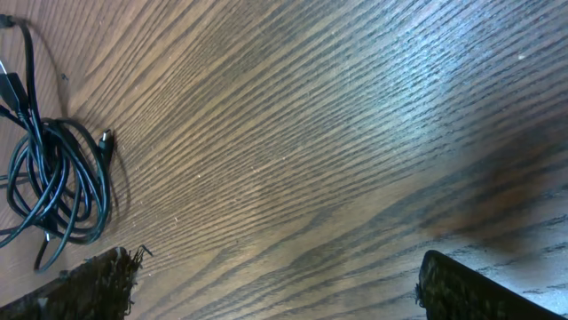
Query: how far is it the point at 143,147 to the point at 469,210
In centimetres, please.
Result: 19.4 cm
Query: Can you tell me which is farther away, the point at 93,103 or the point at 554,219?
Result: the point at 93,103
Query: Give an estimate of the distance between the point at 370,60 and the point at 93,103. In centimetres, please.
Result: 21.5 cm
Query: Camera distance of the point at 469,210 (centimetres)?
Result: 10.5 cm
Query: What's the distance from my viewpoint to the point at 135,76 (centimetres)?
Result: 19.2 cm
